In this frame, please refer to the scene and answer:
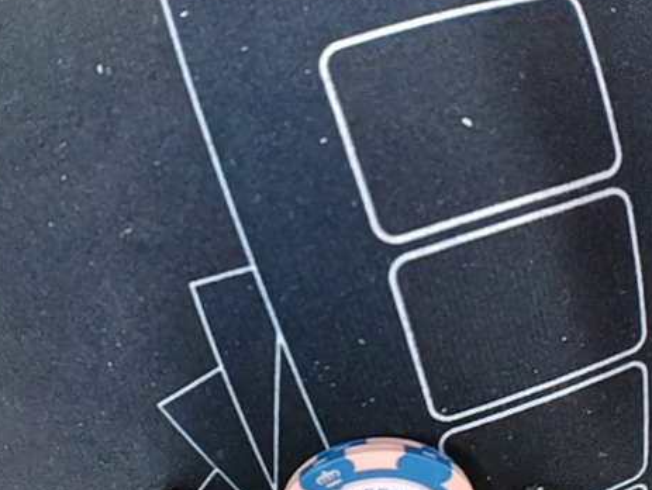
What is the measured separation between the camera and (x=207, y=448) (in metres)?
0.086

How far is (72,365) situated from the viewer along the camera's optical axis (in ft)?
0.273

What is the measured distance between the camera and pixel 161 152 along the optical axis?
0.074m

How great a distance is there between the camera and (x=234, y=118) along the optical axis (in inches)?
2.87

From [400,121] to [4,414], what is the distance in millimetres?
103

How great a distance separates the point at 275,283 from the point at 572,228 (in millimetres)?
51

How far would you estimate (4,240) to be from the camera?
7.9cm

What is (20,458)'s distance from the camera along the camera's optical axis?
0.294 feet

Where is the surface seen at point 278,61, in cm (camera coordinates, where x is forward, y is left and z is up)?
(7.1, 0.8, 2.9)

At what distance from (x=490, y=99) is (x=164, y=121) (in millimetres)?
52

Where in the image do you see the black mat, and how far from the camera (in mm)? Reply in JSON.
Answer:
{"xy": [59, 217], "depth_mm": 77}

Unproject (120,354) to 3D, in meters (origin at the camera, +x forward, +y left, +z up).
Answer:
(0.082, 0.039, -0.020)

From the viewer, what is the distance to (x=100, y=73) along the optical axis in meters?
0.072

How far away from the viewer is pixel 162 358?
3.22 inches
